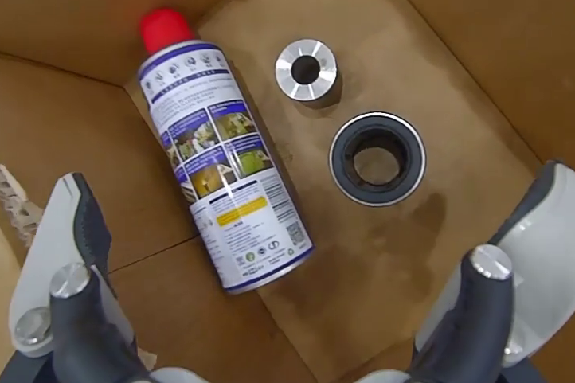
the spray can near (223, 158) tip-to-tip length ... 197 mm
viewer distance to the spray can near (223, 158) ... 230 mm
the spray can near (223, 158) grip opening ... 59 mm
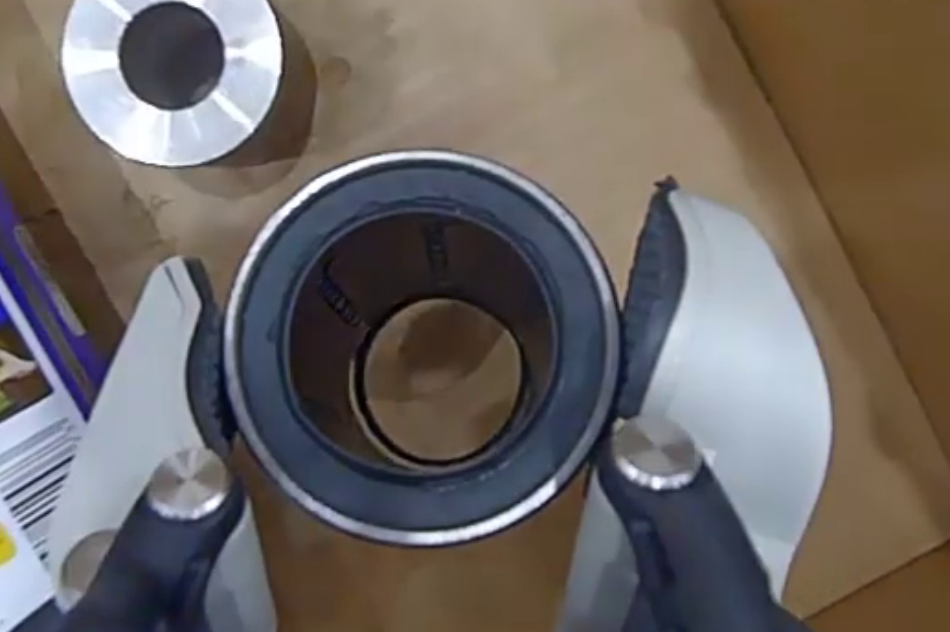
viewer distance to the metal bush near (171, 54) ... 155 mm
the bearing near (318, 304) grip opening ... 49 mm
